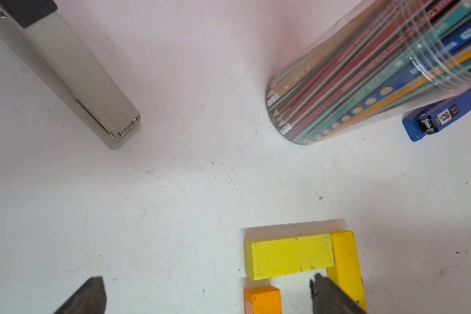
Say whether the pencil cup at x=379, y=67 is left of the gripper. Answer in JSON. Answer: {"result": false}
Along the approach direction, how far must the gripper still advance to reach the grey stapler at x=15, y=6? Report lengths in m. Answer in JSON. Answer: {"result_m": 0.109}
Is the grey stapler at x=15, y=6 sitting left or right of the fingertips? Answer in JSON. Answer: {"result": "left"}
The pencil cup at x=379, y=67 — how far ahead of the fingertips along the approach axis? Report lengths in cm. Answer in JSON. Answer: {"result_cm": 10.8}
